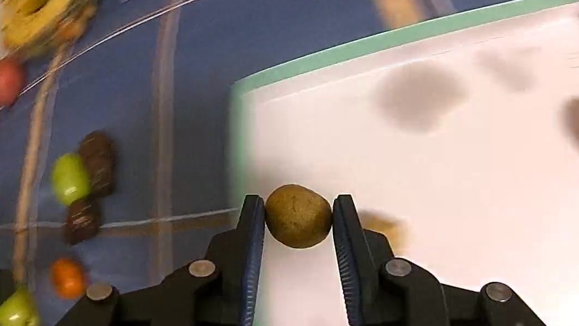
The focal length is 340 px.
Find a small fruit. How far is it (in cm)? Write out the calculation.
Position in the image: (297, 213)
Opposite edges: (282, 243), (311, 190)
Apparent span = √((311 - 282)² + (243 - 190)²) = 60 px
Actual span ≈ 2.3 cm
Distance = focal length × actual span / apparent span = 340 × 2.3 / 60 = 13.0 cm
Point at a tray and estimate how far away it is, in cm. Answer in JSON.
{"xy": [449, 126], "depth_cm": 19.2}
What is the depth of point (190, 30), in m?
0.31
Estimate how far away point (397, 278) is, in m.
0.07
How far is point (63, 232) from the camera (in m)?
0.26
